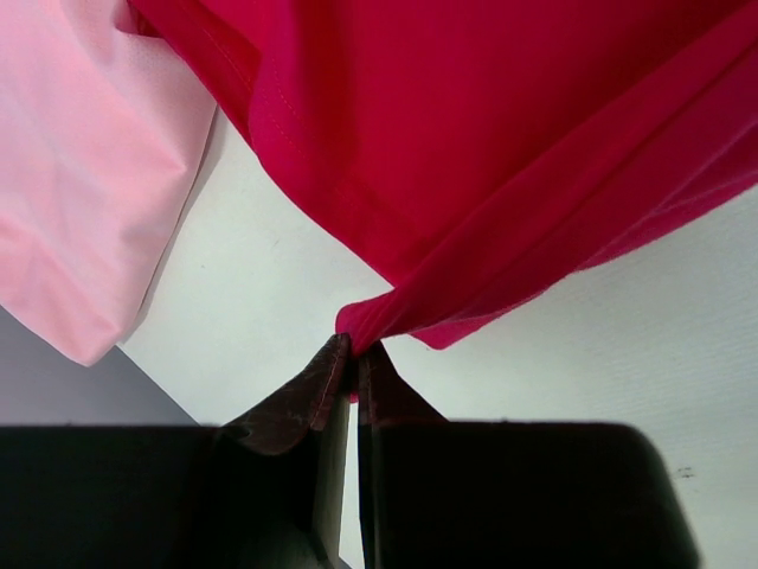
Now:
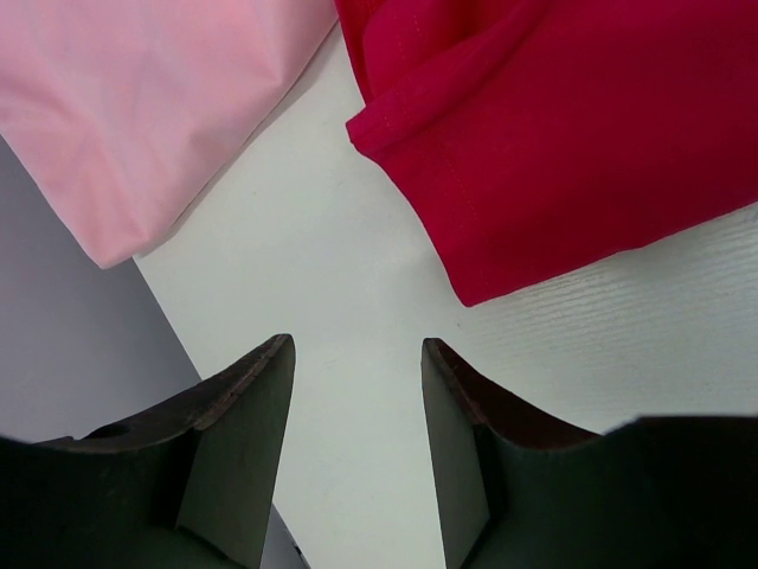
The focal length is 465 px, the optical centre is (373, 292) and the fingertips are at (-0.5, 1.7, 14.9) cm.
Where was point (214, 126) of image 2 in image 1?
[138, 222]
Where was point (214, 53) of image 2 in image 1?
[115, 157]
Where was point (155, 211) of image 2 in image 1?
[116, 305]
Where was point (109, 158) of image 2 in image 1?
[59, 265]
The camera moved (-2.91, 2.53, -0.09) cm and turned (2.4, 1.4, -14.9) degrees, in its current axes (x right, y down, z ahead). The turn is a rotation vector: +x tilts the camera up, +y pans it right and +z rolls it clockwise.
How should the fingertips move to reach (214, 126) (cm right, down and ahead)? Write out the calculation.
In image 1: (138, 222)
Lens distortion: small
Without the rotation = (138, 222) rotated by (-2.4, -1.4, 14.9) degrees = (149, 181)
Parallax in x = 149 − 214 = -65 px
Pixels from centre = 149 − 373 = -224 px
Depth = (focal length × move right − pixels from centre × move ahead) / parallax = (465 × (-2.91) − (-224) × (-0.09)) / (-65) = (-1353.15 − 20.16) / (-65) = -1373.31 / (-65) = 21.1 cm
Right of the camera = (x − centre x) × depth / focal length = (214 − 373) × 21.1 / 465 = -7.2 cm
Down from the camera = (y − centre y) × depth / focal length = (126 − 292) × 21.1 / 465 = -7.5 cm
From the fingertips = (right, down, depth) − fingertips = (-7.2, -7.5, 21.1) − (-0.5, 1.7, 14.9) = (-6.7, -9.2, 6.2) cm
Between the fingers? no
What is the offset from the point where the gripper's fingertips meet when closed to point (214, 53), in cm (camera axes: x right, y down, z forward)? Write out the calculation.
In image 1: (115, 157)
Lens distortion: small
Without the rotation = (115, 157) rotated by (-2.4, -1.4, 14.9) degrees = (145, 113)
Parallax in x = 145 − 214 = -69 px
Pixels from centre = 145 − 373 = -228 px
Depth = (focal length × move right − pixels from centre × move ahead) / parallax = (465 × (-2.91) − (-228) × (-0.09)) / (-69) = (-1353.15 − 20.52) / (-69) = -1373.67 / (-69) = 19.9 cm
Right of the camera = (x − centre x) × depth / focal length = (214 − 373) × 19.9 / 465 = -6.8 cm
Down from the camera = (y − centre y) × depth / focal length = (53 − 292) × 19.9 / 465 = -10.2 cm
From the fingertips = (right, down, depth) − fingertips = (-6.8, -10.2, 19.9) − (-0.5, 1.7, 14.9) = (-6.3, -11.9, 5.0) cm
Between the fingers? no
